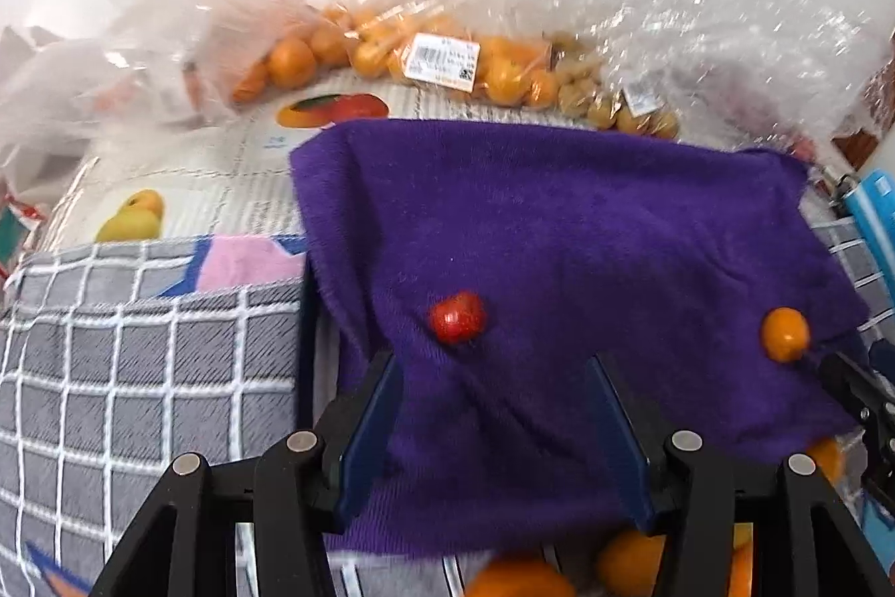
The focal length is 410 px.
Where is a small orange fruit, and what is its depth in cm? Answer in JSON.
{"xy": [785, 330], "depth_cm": 19.5}
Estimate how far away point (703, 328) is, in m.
0.211
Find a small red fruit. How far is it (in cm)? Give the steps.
Location: (458, 318)
Endpoints: (432, 330), (484, 307)
Size in pixels = √((484 - 432)² + (330 - 307)²) = 57 px
Physical size ≈ 2.5 cm
Distance from the camera = focal length · physical size / size in pixels = 410 · 2.5 / 57 = 18.0 cm
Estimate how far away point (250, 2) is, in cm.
18.9
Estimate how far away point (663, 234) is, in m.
0.244
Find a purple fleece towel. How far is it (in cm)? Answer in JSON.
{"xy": [651, 252], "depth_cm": 23.6}
